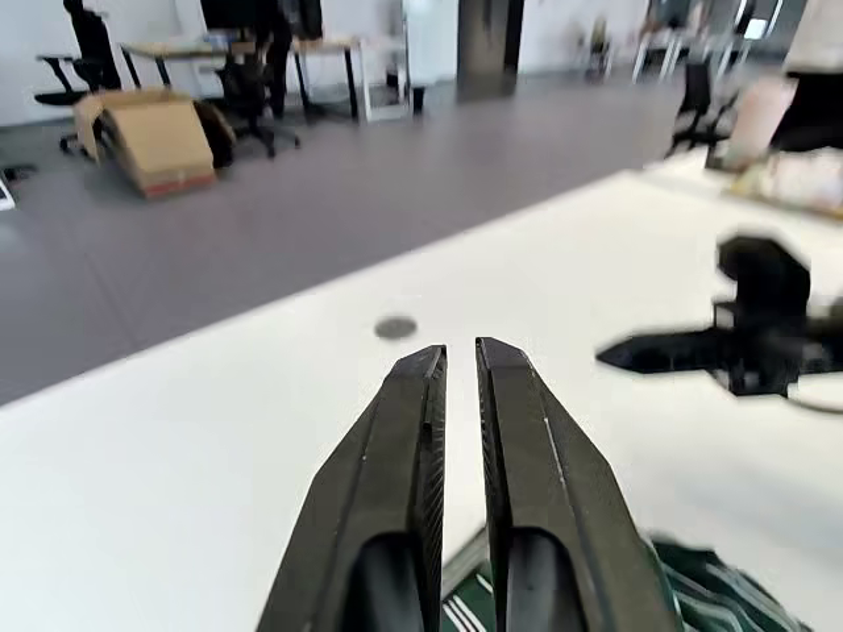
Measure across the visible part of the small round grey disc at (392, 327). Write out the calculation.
True size ~ 5.2 cm
Edges: (374, 331), (416, 324)
Size in the image = sqrt((416 - 374)**2 + (331 - 324)**2) = 43 px
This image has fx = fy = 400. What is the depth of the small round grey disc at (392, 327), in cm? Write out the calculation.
Distance = focal length * true size / size in the image = 400 * 5.2 / 43 = 48.4 cm
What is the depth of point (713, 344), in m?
0.258
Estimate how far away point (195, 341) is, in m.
0.456
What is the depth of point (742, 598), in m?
0.256
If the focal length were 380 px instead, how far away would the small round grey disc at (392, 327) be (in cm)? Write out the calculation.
Distance = focal length * true size / size in the image = 380 * 5.2 / 43 = 46.0 cm
